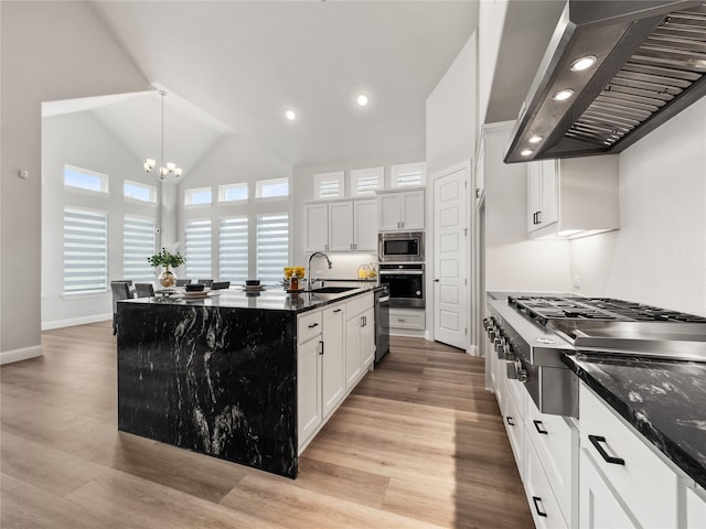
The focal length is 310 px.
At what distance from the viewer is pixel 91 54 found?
4488mm

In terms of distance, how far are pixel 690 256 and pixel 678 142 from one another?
0.49m

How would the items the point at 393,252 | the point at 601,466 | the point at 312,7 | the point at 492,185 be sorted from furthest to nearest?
the point at 393,252, the point at 312,7, the point at 492,185, the point at 601,466

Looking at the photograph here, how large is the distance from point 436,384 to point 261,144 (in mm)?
5931

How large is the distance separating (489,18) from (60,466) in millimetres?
4219

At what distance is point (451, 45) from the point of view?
400 centimetres

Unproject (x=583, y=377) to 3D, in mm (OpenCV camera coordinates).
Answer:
(592, 291, 798)

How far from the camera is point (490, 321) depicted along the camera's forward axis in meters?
2.09

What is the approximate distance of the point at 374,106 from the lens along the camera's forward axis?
498cm

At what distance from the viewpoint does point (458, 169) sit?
420 cm

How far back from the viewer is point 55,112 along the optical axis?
193 inches

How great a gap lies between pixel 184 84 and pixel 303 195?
9.31 ft

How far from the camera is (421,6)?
3.59 metres

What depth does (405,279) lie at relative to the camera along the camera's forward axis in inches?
200

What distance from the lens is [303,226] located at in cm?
635

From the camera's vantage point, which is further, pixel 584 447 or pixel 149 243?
pixel 149 243

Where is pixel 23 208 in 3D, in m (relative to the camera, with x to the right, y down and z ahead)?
(-4.11, -0.70, 3.88)

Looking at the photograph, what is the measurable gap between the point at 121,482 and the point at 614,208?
3.11 meters

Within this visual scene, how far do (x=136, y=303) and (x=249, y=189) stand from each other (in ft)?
19.8

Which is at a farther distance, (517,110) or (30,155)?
(30,155)

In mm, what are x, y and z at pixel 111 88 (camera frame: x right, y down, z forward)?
(-3737, -2728, 4809)

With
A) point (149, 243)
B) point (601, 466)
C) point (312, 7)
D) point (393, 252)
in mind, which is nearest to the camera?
point (601, 466)

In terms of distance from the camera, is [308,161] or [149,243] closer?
[308,161]
